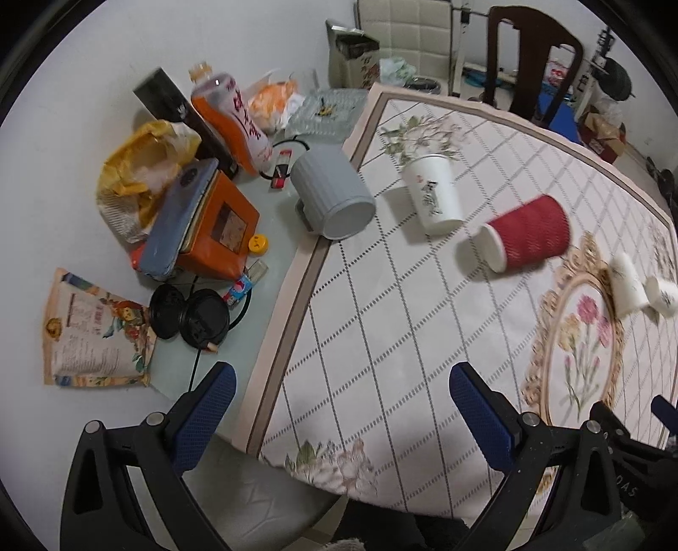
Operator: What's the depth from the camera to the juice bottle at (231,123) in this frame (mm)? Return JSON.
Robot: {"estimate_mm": 296}
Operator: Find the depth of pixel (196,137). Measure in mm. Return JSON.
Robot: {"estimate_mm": 277}
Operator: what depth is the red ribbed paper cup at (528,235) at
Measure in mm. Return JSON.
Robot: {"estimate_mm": 239}
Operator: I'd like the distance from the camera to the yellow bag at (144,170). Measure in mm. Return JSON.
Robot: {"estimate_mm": 254}
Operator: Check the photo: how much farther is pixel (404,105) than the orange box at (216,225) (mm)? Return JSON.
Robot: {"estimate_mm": 111}
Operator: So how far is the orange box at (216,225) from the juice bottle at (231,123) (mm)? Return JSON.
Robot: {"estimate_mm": 158}
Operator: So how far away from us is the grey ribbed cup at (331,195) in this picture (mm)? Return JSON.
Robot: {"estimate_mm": 282}
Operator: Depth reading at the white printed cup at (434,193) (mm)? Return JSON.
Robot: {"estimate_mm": 280}
